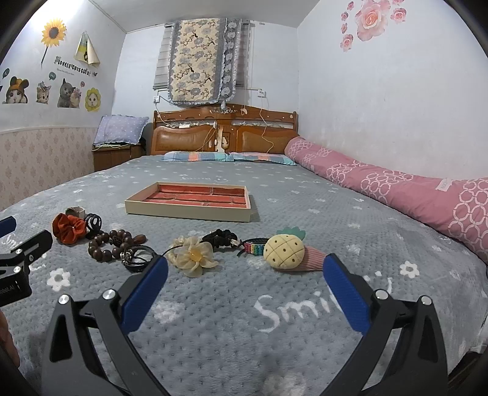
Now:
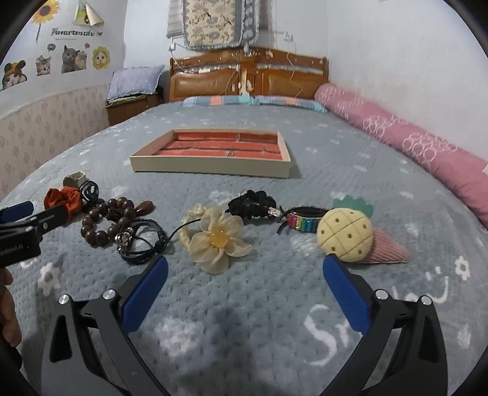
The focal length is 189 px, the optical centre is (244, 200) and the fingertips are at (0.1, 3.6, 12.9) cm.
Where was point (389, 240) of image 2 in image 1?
[321, 254]
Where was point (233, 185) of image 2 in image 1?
[207, 227]
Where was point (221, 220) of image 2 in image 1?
[197, 244]
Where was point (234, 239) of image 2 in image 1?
[206, 257]
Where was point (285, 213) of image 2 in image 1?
[242, 243]
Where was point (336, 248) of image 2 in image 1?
[275, 259]
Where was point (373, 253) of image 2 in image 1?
[307, 263]
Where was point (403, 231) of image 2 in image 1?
[343, 250]
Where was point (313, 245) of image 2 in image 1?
[263, 262]
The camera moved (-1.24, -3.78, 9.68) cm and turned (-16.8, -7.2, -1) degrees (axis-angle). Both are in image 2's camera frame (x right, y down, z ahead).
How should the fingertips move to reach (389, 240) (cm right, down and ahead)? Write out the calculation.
Match in image 1: (321, 254)
Lens distortion: too large to triangulate
Depth by eye ≈ 16.2 cm
Right of the camera ≈ 16.3 cm
Down from the camera ≈ 4.5 cm
From the fingertips = (right, down, depth) - fingertips = (16.3, 4.5, 16.2) - (0.1, 3.6, 12.9) = (16.2, 0.9, 3.3) cm
Between the fingers? no
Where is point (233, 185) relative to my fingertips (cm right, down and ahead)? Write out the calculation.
Match in image 1: (207, 227)
Lens distortion: small
Without the rotation = (207, 227) rotated by (16.8, 7.2, 1) degrees = (231, 171)
Parallax in y = 171 - 185 = -14 px
Pixels from centre = 171 - 200 = -29 px
Depth = (focal length · move down - pixels from centre · move ahead) / parallax = (189 · (-3.78) - (-29) · 9.68) / (-14) = (-714.42 - (-280.72)) / (-14) = -433.7 / (-14) = 31.0 cm
Right of the camera = (x - centre x) · depth / focal length = (233 - 244) · 31.0 / 189 = -1.8 cm
Down from the camera = (y - centre y) · depth / focal length = (185 - 200) · 31.0 / 189 = -2.5 cm
From the fingertips = (right, down, depth) - fingertips = (-1.8, -2.5, 31.0) - (0.1, 3.6, 12.9) = (-1.9, -6.1, 18.1) cm
Between the fingers? no
